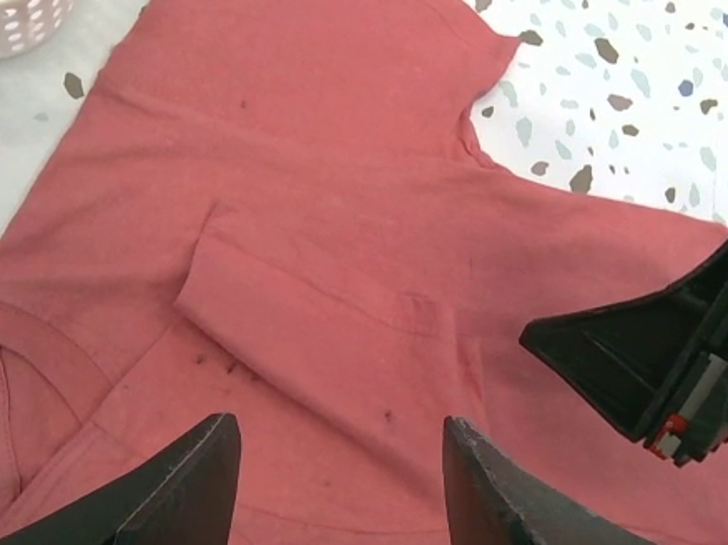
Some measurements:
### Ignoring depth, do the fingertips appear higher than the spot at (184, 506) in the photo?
Yes.

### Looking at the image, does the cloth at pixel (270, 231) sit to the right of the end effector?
No.

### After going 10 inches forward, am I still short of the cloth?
No.

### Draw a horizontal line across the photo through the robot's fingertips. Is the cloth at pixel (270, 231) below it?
No.

